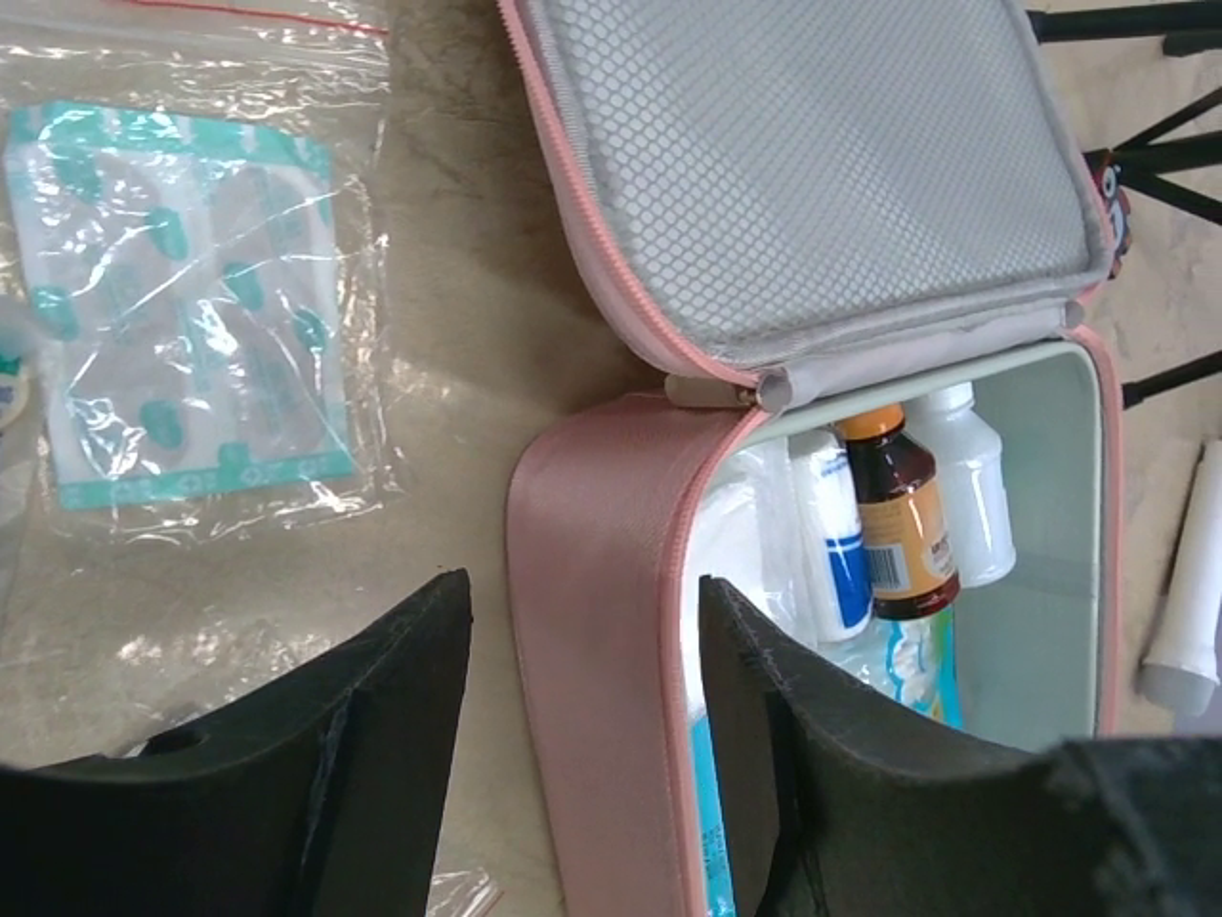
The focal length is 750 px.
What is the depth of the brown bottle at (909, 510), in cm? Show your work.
Physical span ~ 3.3 cm
Edge pixels: (861, 520), (940, 504)
Span in pixels = sqrt((940 - 861)**2 + (520 - 504)**2) = 81 px
Distance = focal length * physical span / span in pixels = 750 * 3.3 / 81 = 30.6 cm
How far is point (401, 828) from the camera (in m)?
0.098
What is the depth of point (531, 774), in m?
0.253
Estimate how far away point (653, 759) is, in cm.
18.0
